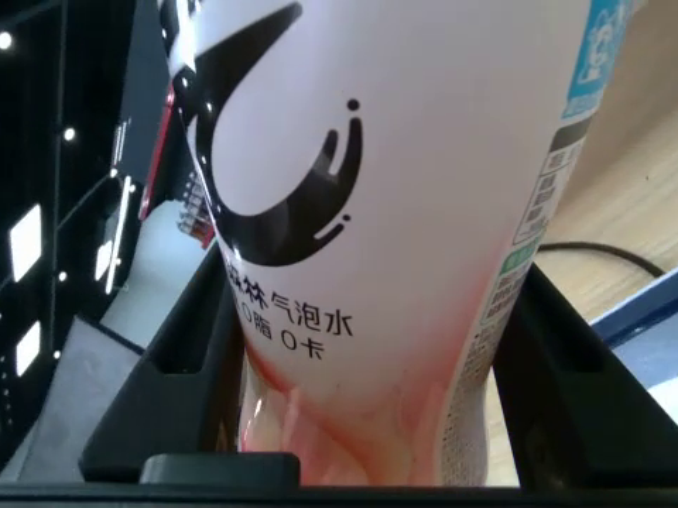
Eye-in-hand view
Which object, the spot at pixel [551, 446] or the spot at pixel [504, 50], has more distance to the camera?
the spot at pixel [551, 446]

Quick one: depth of the spot at pixel [379, 371] (inches)?
3.0 in

distance camera the spot at pixel [317, 297]
In inches, please.
2.7 in

Depth of the spot at pixel [401, 440] from the viewer (inches)?
3.5 in

